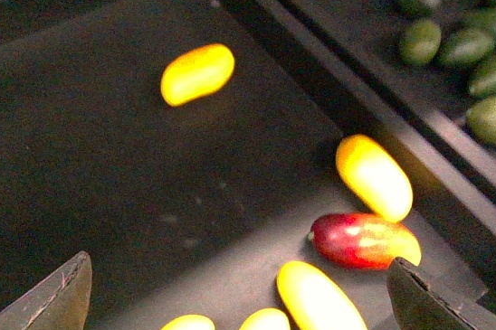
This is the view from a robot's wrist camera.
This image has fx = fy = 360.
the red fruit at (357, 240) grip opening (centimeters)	6
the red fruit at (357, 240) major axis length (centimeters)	12
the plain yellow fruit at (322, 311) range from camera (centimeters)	36
